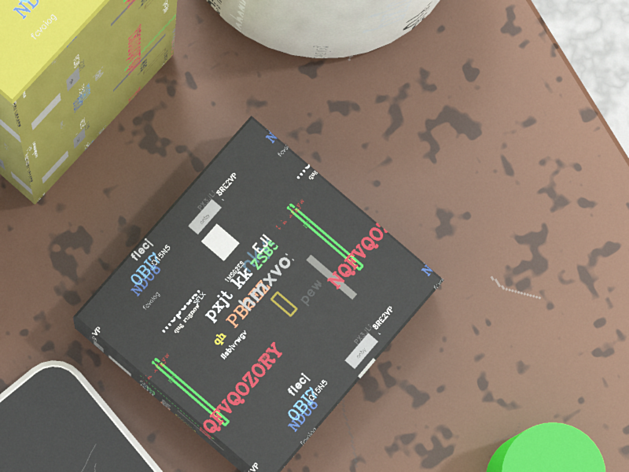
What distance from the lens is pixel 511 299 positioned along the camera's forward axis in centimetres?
75.5

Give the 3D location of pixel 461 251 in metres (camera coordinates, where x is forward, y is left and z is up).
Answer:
(0.756, -0.045, -0.005)

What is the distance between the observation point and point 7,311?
2.439 feet

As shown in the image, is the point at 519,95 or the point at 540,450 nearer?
the point at 540,450

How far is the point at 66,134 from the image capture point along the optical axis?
0.704 metres

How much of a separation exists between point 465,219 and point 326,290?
5.9 centimetres

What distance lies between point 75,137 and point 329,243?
0.264 ft

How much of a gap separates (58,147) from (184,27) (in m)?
0.073

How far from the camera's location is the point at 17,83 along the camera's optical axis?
61.0cm

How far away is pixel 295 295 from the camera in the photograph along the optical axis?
723 mm

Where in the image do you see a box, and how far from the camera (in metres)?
(256, 301), 0.721 metres

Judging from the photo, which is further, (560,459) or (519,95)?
(519,95)

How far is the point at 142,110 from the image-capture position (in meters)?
0.756

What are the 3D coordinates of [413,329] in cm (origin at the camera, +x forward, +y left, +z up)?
(75.1, -3.0, -2.8)

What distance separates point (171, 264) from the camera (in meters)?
0.721

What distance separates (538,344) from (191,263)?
0.112 meters

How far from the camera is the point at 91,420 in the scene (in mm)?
732
